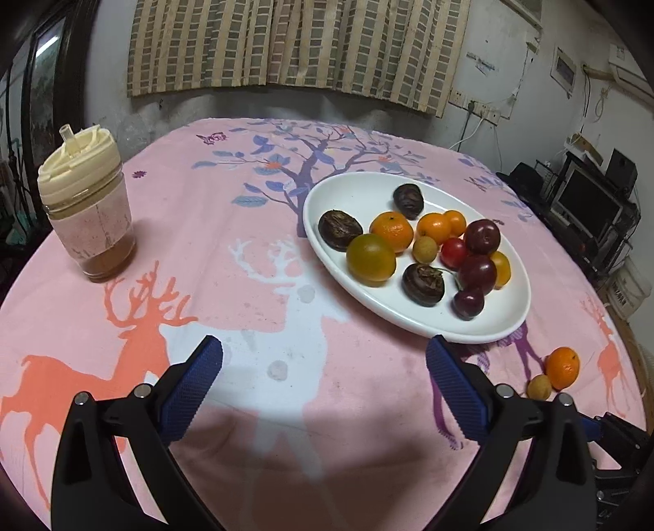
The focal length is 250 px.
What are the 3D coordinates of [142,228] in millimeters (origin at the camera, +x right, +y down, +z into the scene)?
(-193, -43, 216)

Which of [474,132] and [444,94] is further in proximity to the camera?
[474,132]

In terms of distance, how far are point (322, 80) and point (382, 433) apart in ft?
3.42

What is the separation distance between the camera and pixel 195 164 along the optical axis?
333 millimetres

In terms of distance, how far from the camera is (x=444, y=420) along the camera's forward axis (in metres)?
0.13

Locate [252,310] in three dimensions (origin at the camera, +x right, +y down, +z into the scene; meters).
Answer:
(-0.051, 0.030, 0.176)

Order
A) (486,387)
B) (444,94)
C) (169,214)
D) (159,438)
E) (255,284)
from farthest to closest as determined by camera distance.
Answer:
(444,94)
(169,214)
(255,284)
(486,387)
(159,438)

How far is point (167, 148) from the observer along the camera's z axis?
0.37 metres

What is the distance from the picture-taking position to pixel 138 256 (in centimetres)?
19.0

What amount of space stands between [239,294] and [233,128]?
47.2 cm

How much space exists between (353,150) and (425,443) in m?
0.49

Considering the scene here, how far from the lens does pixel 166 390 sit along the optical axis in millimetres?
65

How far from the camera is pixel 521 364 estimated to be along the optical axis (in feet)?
0.56

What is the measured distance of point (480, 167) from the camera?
0.63 meters

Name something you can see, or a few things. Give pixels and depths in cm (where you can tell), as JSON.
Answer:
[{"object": "white plate", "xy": [408, 318], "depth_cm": 15.0}, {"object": "wrinkled dark fruit", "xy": [408, 200], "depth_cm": 28.9}, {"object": "lidded jar", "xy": [88, 208]}]

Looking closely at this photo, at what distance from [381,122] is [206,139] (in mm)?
867

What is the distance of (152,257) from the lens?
19.1 centimetres

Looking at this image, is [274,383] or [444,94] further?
[444,94]
